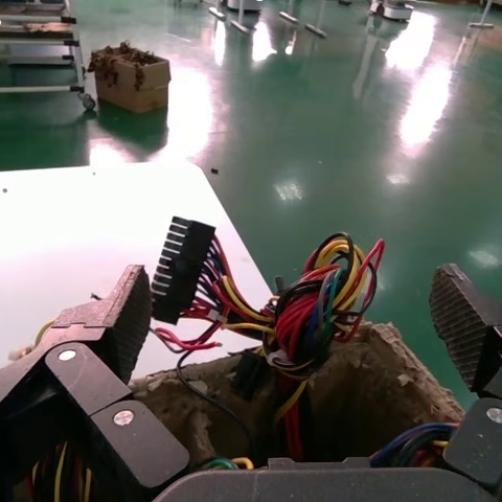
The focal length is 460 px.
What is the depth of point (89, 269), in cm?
62.0
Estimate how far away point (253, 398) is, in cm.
20.9
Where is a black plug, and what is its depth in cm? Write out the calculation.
Pixel: (182, 267)
Opposite edges: (158, 264), (199, 277)
Apparent span = √((199 − 158)² + (277 − 264)²) = 43 px
Actual span ≈ 2.1 cm
Depth = focal length × actual span / apparent span = 460 × 2.1 / 43 = 22.5 cm
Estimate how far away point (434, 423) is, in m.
0.190
